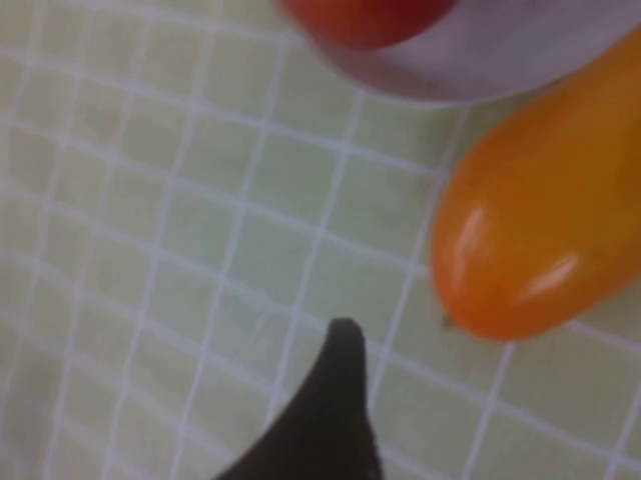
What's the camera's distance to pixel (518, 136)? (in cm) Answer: 20.7 cm
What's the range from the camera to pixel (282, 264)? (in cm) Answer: 30.7 cm
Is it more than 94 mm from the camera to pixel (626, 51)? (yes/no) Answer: yes
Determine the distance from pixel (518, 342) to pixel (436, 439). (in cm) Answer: 5.9 cm
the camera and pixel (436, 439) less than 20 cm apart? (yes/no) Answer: no
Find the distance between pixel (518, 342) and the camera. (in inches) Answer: 9.9 in
